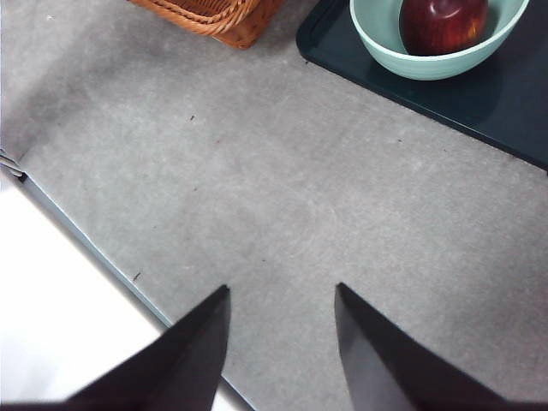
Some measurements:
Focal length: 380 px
> Tell me how far into the scene the spot at pixel [142, 70] sits, measured from the camera.
(A) 24 in
(B) 11 in
(C) 17 in
C
> What's the camera depth reading for the spot at pixel [23, 216]?
(A) 16 in
(B) 11 in
A
> In terms of distance from the camera, does the spot at pixel [141, 116] exceed the spot at pixel [85, 394]?
(A) No
(B) Yes
B
> the camera and the spot at pixel [372, 300] less than 6.5 in apart?
(A) No
(B) Yes
A
> Identify the one closer to the camera: the spot at pixel [154, 234] or the spot at pixel [446, 67].
(A) the spot at pixel [446, 67]
(B) the spot at pixel [154, 234]
A
> How far are the spot at pixel [142, 70] and the spot at pixel [85, 394] from each other?
(A) 3 in
(B) 7 in
(C) 16 in
C
